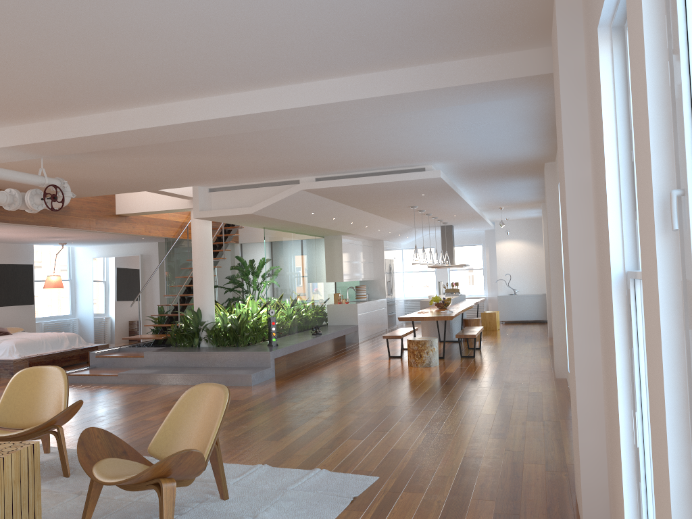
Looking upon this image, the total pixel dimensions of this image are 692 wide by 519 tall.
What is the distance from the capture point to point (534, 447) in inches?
182

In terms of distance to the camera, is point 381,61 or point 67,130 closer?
point 381,61

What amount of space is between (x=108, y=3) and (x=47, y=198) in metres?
3.37

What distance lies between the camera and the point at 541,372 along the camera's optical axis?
794 centimetres

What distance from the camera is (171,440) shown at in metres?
3.64

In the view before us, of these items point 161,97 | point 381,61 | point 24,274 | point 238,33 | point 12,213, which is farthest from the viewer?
point 24,274

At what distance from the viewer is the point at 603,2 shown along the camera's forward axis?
7.23 feet

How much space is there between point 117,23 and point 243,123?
1.58 meters

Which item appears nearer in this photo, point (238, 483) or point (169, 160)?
point (238, 483)

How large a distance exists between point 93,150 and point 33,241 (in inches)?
299

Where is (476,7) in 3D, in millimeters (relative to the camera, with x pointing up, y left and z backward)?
(1368, -707, -3256)

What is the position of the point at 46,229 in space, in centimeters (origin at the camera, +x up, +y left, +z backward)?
(49, 485, -969)

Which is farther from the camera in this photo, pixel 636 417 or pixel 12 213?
pixel 12 213

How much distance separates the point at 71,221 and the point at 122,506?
6.34 metres

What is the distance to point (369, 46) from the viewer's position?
3747 millimetres

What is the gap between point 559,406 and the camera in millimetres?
5944

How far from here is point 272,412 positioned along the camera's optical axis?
621cm

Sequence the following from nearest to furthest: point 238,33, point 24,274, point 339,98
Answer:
1. point 238,33
2. point 339,98
3. point 24,274

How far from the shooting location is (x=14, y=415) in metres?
4.71

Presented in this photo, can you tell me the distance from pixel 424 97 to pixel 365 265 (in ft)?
33.3

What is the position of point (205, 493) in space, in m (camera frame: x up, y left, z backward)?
(-1.52, 0.91, -3.88)

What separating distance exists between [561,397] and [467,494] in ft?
10.1

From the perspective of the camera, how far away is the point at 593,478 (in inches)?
117
